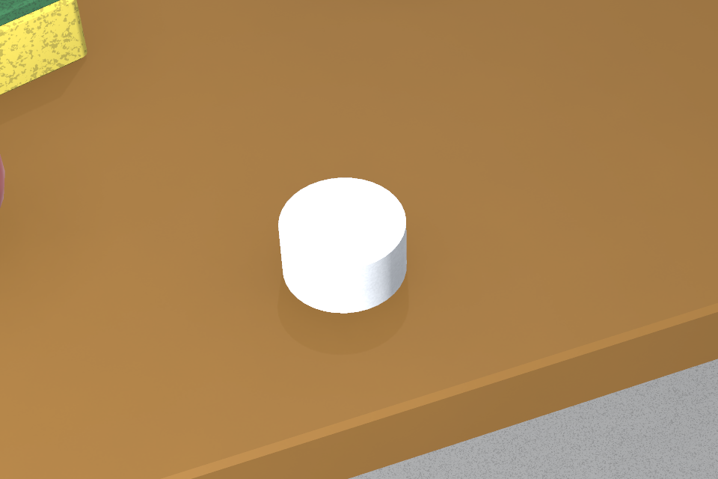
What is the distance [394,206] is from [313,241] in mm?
30

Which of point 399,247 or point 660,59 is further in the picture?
point 660,59

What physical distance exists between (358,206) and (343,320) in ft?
0.12

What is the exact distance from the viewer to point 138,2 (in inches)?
24.29

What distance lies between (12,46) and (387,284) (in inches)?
6.94

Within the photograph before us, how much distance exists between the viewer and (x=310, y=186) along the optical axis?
511mm

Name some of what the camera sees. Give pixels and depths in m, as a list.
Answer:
- cap (343, 245): 0.492 m

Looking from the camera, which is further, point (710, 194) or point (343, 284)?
point (710, 194)

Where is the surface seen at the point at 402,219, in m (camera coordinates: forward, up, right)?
(0.499, 0.006, 0.014)

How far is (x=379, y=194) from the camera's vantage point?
0.51 metres

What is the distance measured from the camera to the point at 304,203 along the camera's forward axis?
50.5cm

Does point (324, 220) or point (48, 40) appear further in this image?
point (48, 40)

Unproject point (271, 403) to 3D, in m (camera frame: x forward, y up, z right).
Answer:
(0.476, -0.051, -0.027)

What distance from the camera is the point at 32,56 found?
576 mm

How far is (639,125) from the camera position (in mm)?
558

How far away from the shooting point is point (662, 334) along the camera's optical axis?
0.50 m

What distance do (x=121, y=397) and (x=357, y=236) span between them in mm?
90

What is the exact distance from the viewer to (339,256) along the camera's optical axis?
0.49 meters
